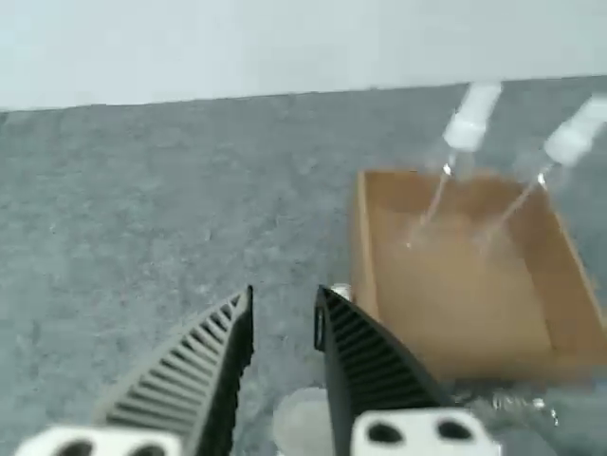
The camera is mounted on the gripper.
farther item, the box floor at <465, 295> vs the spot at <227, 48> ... spot at <227, 48>
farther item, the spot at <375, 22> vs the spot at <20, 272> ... spot at <375, 22>
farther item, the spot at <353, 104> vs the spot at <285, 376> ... spot at <353, 104>
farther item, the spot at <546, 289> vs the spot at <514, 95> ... spot at <514, 95>
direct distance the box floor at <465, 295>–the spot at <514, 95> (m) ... 0.304
